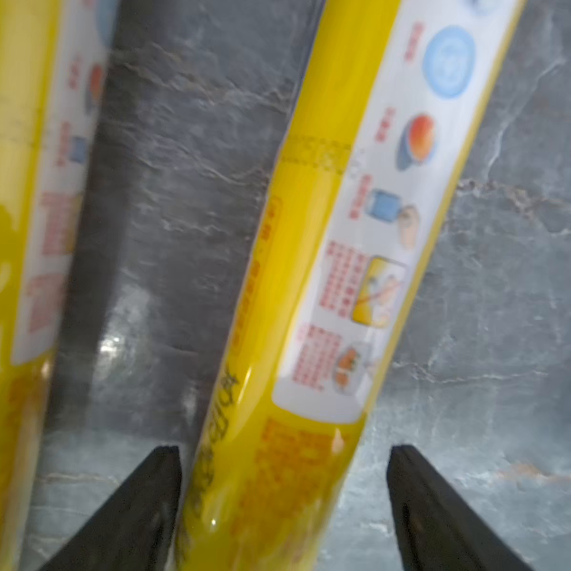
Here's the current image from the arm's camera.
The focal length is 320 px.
What do the fingertips have to move, sideways, up/down and forward/back, to reach the plastic wrap roll at (406, 60) (inches)? No need to be exact. Leave out the unit. Positive means left and down and forward.
Answer: -1, -4, +0
